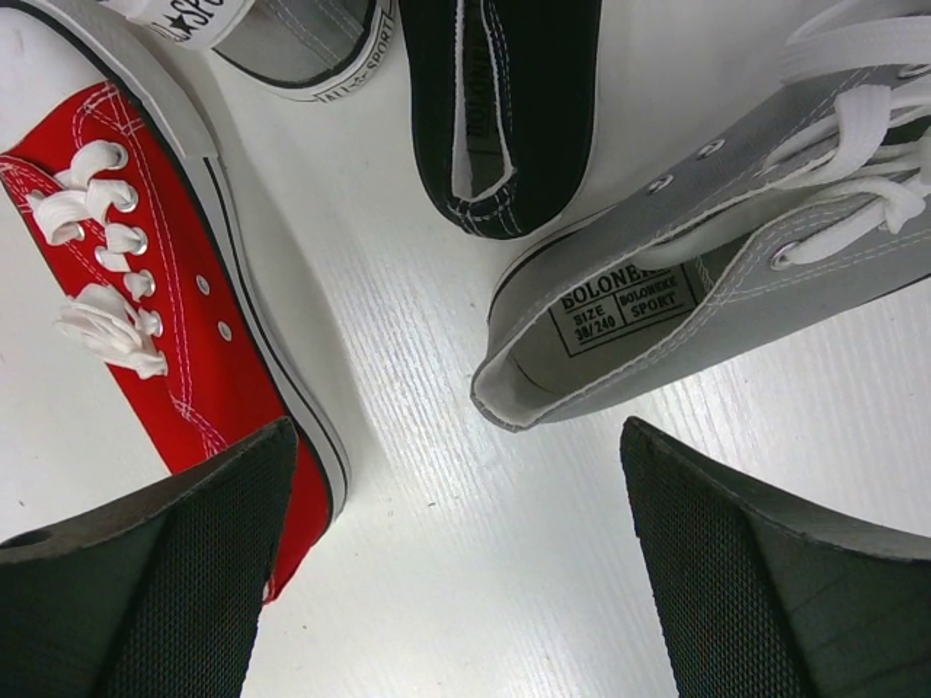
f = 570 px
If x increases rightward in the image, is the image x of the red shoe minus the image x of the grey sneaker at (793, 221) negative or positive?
negative
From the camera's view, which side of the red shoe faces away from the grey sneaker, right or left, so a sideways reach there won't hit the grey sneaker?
left
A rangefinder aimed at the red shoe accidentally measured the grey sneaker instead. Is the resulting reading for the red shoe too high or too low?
too low
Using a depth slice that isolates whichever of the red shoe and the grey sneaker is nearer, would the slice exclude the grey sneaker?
no
